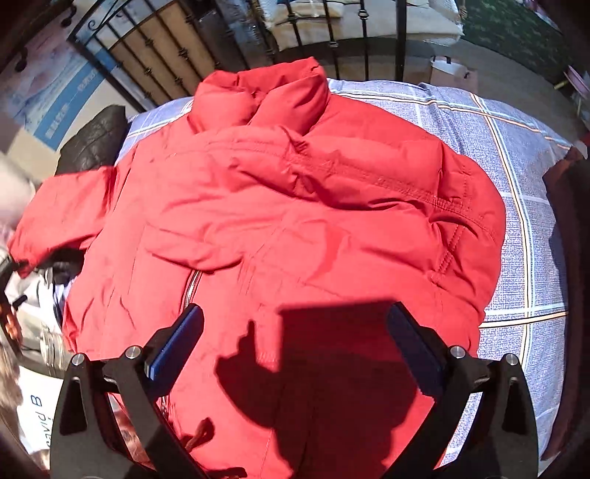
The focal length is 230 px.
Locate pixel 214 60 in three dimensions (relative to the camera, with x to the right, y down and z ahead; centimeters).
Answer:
(-30.8, -69.4, 62.9)

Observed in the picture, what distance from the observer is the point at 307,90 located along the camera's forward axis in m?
0.224

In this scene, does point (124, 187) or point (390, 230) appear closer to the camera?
point (390, 230)

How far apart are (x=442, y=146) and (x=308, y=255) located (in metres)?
0.154

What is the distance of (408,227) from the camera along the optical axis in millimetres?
170

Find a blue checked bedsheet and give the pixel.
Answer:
[516,129]

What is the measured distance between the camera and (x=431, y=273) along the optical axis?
168 mm

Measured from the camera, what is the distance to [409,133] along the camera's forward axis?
0.698ft

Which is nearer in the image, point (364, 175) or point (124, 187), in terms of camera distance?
point (364, 175)

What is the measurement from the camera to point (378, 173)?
166mm

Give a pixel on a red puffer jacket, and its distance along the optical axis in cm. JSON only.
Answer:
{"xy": [295, 206], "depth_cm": 20.2}

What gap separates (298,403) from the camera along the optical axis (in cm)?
15.1

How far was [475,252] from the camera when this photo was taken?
145mm

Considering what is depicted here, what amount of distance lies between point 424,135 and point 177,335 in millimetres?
284

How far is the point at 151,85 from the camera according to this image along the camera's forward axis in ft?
2.376

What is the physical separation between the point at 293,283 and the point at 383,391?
0.118m

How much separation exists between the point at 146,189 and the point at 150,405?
0.976 ft

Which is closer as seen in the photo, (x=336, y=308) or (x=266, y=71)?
(x=336, y=308)

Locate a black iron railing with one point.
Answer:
(295, 37)

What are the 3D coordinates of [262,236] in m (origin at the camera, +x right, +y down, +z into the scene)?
(-0.027, -0.004, 0.198)

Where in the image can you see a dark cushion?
(96, 140)
